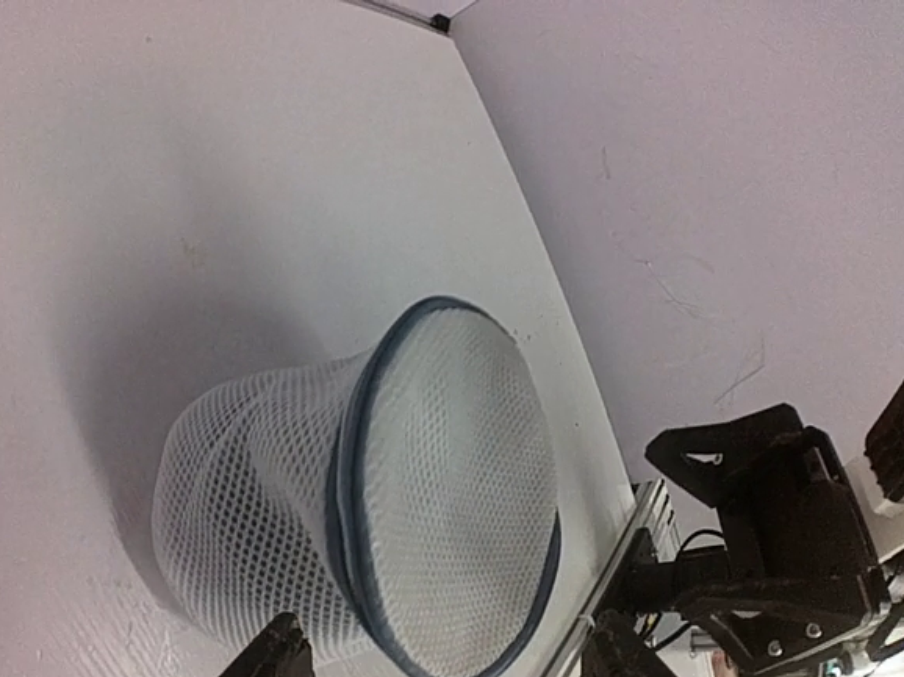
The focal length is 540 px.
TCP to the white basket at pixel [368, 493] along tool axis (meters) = 0.060
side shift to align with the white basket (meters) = 0.024 to the left
